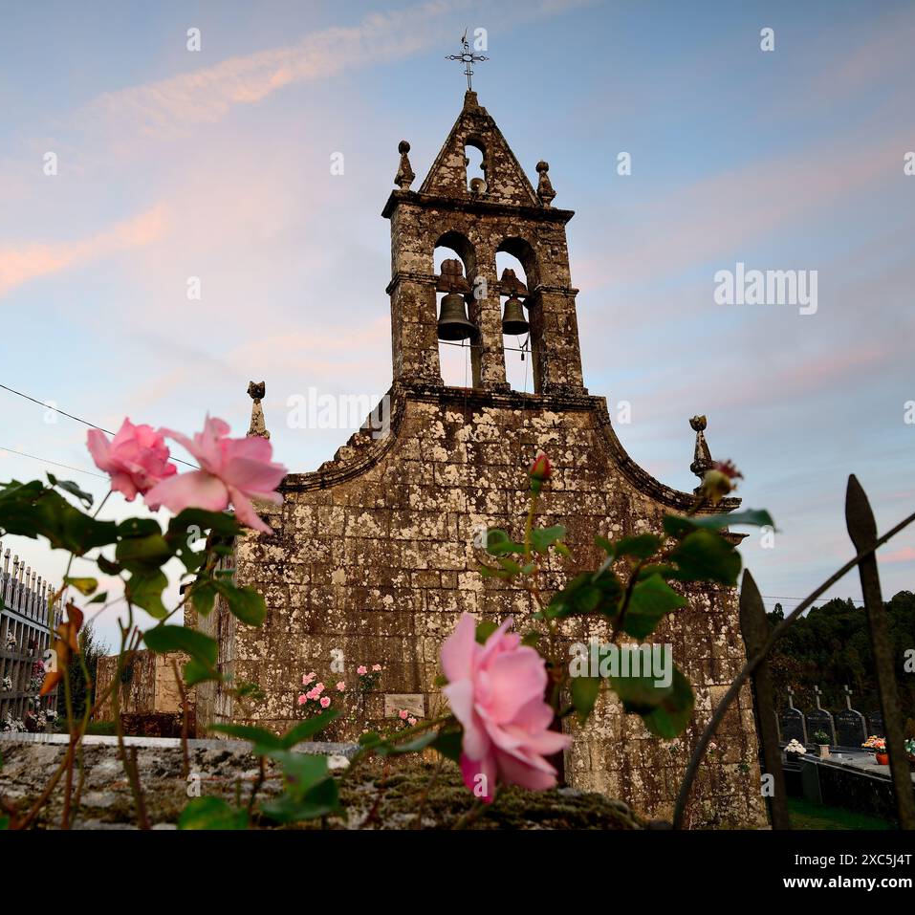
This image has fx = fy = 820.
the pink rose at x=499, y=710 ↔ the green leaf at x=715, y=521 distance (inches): 7
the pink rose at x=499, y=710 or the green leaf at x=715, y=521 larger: pink rose
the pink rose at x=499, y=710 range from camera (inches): 16
